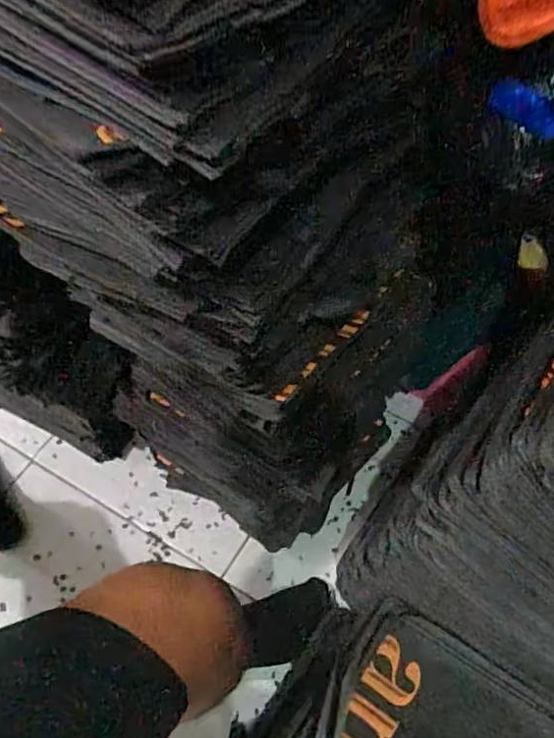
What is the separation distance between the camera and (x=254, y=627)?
2.699 ft

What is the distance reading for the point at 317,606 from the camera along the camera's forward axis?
2.717 feet

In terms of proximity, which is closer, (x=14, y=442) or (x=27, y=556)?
(x=27, y=556)

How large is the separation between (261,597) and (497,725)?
385mm

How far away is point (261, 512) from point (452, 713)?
398mm

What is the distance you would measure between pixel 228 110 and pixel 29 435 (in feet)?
2.736

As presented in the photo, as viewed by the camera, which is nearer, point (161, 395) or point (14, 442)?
point (161, 395)

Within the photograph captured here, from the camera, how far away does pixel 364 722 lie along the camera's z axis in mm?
574

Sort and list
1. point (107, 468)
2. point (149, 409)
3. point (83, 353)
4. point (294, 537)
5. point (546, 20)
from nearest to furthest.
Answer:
point (546, 20), point (83, 353), point (149, 409), point (294, 537), point (107, 468)

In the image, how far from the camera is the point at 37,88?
0.373m

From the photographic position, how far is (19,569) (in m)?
0.906

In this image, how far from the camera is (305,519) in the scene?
0.889 metres

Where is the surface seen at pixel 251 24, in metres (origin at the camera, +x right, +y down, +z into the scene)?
(-0.011, -0.182, 0.315)

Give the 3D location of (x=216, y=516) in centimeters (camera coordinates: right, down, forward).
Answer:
(-9.8, 25.2, 91.5)

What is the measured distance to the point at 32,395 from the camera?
32.82 inches

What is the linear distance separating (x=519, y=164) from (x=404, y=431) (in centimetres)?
52.5

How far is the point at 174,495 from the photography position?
954 millimetres

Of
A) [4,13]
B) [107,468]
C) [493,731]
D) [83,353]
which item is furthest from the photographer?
[107,468]

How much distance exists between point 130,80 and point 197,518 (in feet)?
2.366

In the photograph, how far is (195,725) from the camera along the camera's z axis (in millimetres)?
755

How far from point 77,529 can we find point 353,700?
1.815 feet

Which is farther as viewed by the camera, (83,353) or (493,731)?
(83,353)

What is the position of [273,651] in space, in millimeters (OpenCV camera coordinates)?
(-4, 431, 804)
